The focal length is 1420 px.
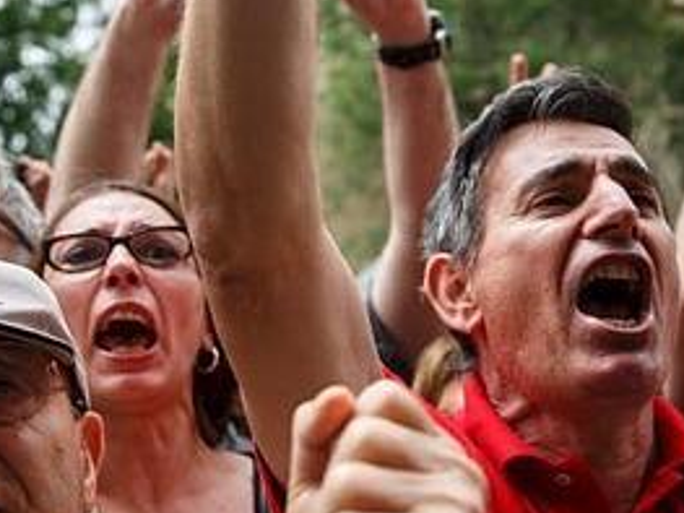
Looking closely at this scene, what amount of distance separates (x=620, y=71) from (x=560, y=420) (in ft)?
52.2

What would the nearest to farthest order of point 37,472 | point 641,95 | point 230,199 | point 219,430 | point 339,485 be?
point 339,485, point 230,199, point 37,472, point 219,430, point 641,95

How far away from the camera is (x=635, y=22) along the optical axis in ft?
57.0

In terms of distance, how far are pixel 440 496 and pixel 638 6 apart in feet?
55.1

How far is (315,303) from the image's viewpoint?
161cm

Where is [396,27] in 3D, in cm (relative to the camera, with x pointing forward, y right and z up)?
(274, 11, 44)

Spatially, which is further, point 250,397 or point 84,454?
point 84,454

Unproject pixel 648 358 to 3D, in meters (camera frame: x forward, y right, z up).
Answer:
(1.90, 0.40, -0.13)

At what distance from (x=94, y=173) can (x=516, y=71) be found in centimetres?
102

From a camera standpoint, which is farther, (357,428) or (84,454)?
(84,454)

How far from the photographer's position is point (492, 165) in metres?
2.08

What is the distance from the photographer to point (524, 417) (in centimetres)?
195

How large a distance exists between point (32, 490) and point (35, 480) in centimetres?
1

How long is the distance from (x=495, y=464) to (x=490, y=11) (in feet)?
49.3

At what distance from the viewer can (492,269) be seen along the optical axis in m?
1.99

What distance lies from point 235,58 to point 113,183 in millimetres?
1562

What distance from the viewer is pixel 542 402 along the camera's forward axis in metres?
1.93

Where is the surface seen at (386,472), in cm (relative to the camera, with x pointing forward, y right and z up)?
(112, 3, -17)

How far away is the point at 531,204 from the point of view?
1994 millimetres

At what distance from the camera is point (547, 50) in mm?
16782

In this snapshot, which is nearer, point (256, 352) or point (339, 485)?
point (339, 485)

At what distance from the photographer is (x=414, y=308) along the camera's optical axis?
10.3 ft

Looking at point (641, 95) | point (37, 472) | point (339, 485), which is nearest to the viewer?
point (339, 485)
